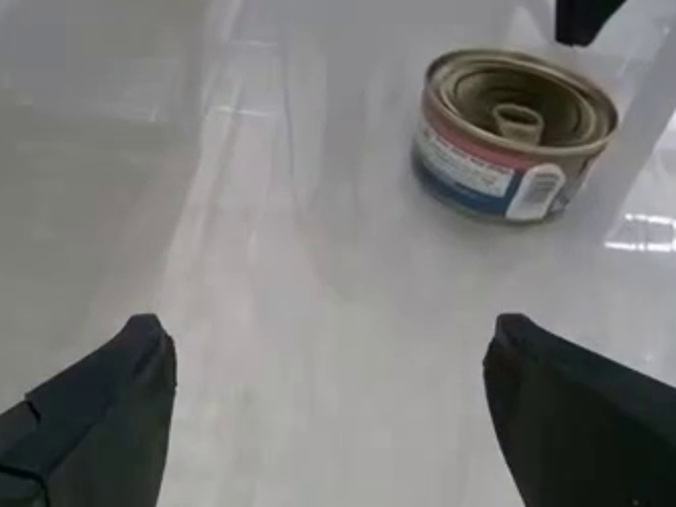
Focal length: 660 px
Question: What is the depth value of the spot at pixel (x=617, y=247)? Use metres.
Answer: 0.286 m.

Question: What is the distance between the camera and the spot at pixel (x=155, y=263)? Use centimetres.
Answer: 23.9 cm.

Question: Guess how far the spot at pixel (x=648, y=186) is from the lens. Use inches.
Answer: 12.6 in.

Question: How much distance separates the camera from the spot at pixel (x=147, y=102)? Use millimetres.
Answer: 309 mm.

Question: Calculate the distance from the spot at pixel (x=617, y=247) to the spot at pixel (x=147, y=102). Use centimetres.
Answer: 22.0 cm.

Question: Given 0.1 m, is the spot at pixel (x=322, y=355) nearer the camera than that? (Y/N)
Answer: N.

